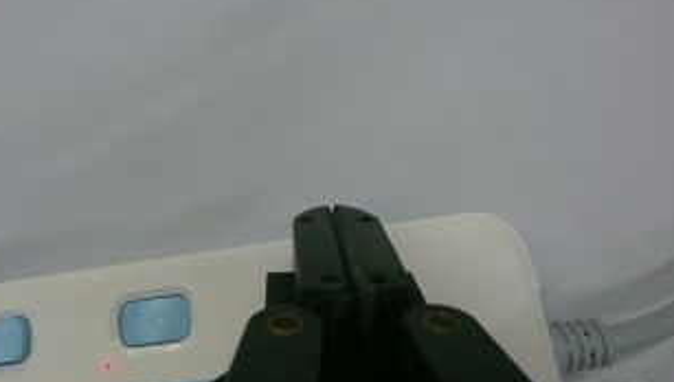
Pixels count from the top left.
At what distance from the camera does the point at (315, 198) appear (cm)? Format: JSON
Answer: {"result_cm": 15.4}
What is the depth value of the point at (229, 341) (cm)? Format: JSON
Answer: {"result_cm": 11.1}
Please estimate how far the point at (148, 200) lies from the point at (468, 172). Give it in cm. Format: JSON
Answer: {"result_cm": 10.5}
